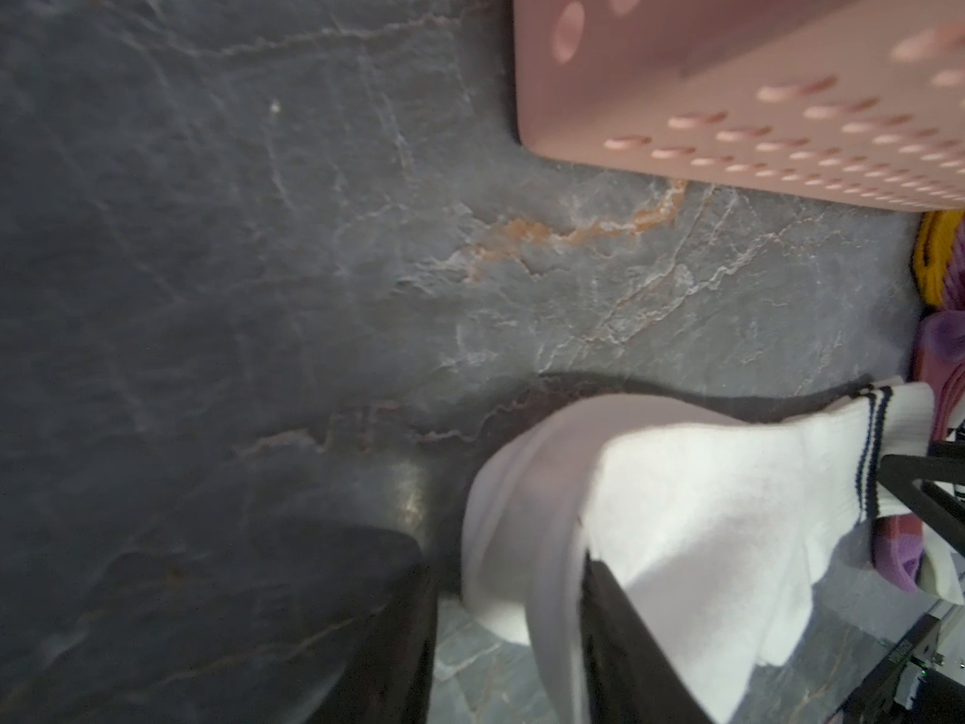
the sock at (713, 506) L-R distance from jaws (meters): 0.068 to the right
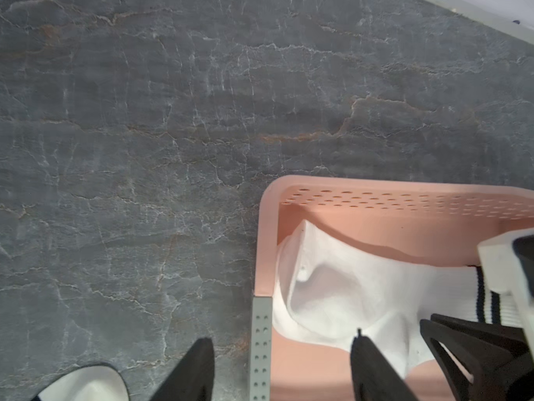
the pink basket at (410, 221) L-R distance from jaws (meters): 0.132 to the right
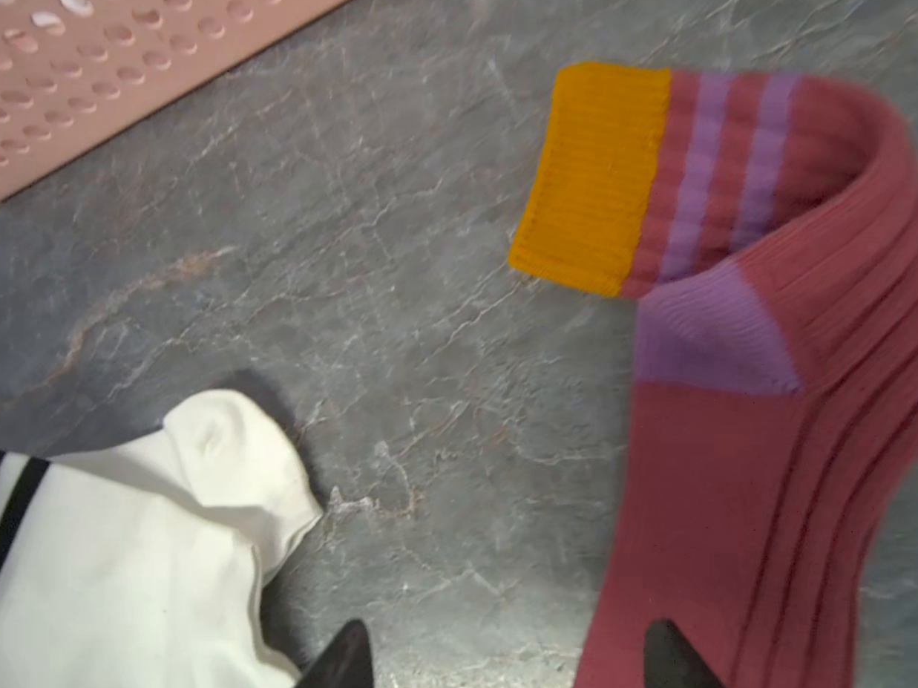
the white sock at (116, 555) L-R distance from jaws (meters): 0.161 to the left
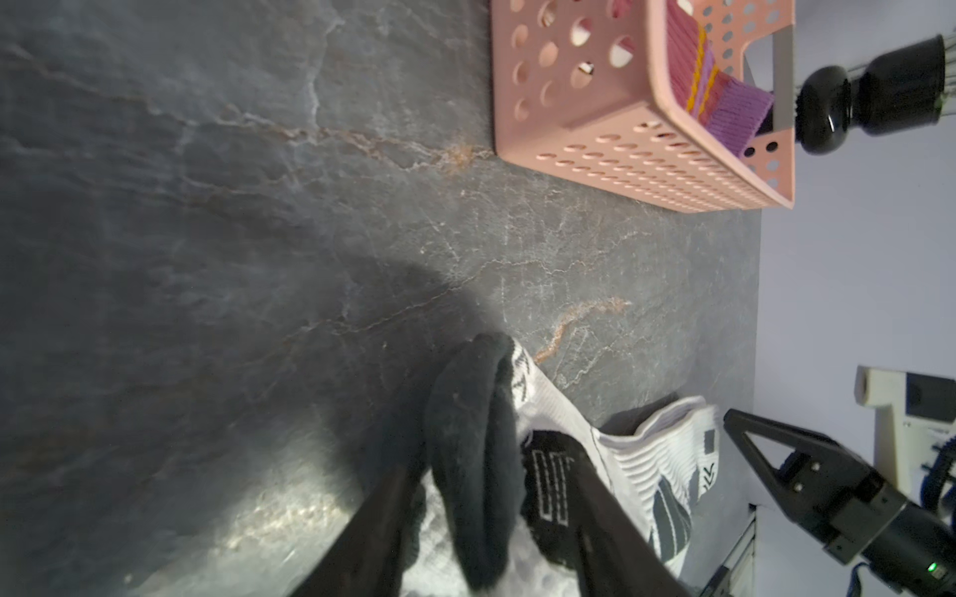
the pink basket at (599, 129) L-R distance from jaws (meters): 0.044 to the right
